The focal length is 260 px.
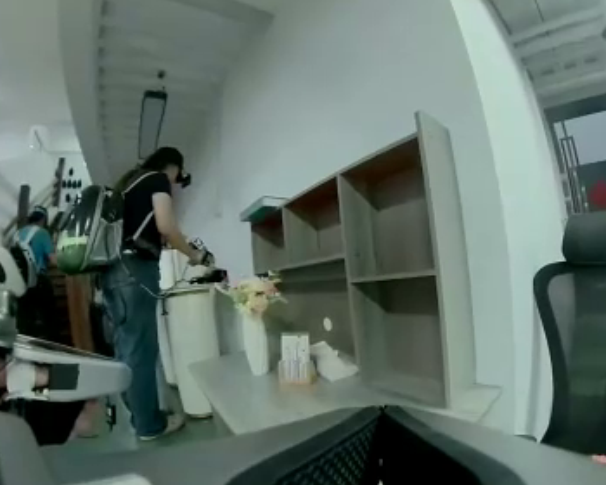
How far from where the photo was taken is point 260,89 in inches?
58.01

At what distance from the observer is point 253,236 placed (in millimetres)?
1174

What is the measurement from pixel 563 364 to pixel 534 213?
465 mm

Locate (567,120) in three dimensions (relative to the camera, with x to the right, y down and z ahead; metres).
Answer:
(2.657, -1.480, 1.797)

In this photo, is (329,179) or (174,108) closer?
(329,179)

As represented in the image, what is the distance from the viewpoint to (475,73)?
1.542ft

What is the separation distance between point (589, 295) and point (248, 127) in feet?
5.821

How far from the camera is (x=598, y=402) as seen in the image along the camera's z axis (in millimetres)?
282

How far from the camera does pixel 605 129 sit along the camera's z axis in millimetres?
1498

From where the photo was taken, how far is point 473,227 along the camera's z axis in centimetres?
47.3

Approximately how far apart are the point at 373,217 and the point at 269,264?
0.609 metres

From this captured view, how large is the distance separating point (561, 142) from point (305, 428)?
3.485m

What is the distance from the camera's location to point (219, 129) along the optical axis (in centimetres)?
218.1

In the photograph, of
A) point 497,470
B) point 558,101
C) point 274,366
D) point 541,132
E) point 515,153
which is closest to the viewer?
point 497,470

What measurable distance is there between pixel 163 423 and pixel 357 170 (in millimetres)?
1493

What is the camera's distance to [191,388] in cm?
134.4

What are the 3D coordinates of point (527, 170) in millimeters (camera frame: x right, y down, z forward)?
(688, -262, 631)

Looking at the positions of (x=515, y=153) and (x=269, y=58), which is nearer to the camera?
(x=515, y=153)

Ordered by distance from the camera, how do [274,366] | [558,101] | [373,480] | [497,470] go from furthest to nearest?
[558,101] > [274,366] > [373,480] > [497,470]

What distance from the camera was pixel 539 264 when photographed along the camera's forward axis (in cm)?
57.1

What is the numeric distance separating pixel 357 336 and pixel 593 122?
3402 millimetres

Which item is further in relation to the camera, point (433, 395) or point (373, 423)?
point (433, 395)

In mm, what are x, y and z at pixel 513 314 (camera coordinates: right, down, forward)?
(408, 136, 390)
